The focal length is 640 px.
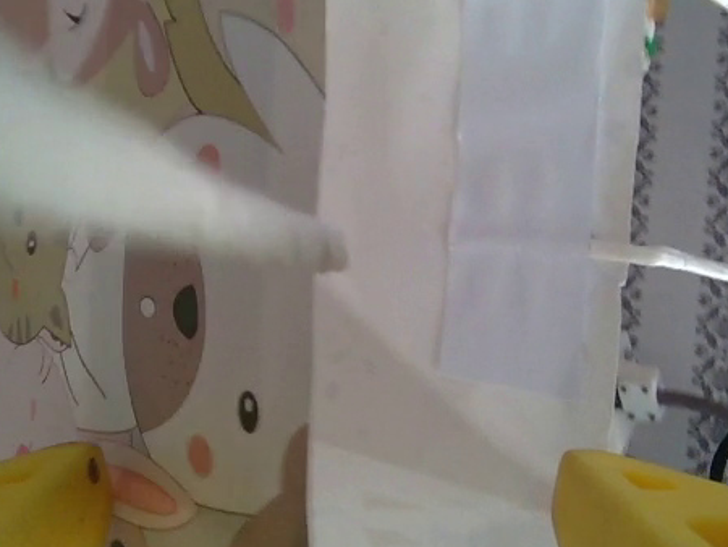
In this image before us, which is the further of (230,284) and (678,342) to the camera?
(678,342)

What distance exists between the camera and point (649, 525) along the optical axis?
72mm

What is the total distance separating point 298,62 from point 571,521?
0.238 ft

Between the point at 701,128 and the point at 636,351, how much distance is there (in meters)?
0.29

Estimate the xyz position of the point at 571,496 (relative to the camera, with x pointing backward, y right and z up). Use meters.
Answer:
(-0.091, 0.029, -0.031)

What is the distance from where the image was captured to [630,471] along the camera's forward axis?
0.09 meters

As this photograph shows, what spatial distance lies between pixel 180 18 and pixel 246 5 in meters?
0.01

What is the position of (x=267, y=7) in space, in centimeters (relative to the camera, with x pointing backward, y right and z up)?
(-7.8, -1.2, 3.3)

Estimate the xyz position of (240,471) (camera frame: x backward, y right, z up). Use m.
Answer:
(-0.081, -0.016, -0.025)

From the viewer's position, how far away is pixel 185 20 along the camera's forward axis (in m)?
0.09

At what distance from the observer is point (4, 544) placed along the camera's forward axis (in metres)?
0.07

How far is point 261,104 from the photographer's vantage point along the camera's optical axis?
0.258 ft

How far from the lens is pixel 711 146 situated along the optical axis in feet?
2.59

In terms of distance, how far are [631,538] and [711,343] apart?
787mm

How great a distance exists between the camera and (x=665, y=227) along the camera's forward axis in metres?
0.81

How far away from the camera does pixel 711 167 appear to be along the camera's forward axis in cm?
78.8

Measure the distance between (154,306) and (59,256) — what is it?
0.088 ft

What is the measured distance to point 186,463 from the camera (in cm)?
8.5

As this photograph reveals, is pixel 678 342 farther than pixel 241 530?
Yes
